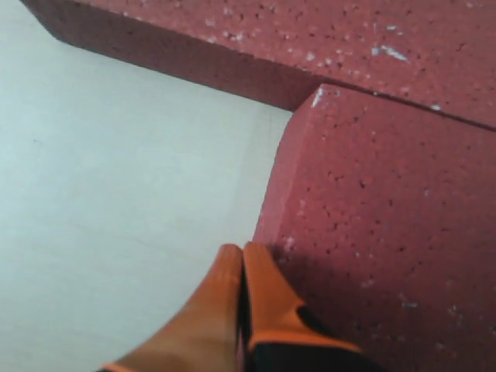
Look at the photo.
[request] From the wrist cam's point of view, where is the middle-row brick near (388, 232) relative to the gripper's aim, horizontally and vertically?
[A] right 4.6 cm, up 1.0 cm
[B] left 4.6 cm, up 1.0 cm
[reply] A
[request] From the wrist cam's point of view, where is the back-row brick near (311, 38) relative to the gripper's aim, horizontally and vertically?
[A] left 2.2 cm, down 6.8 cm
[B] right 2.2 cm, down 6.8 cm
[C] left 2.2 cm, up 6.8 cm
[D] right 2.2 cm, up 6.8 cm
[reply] D
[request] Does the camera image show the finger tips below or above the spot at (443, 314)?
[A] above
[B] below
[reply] A
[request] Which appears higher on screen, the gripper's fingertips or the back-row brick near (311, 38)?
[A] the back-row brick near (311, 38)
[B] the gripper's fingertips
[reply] A
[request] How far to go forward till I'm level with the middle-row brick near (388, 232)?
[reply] 0.7 cm
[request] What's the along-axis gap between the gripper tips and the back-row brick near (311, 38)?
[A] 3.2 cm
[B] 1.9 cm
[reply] A
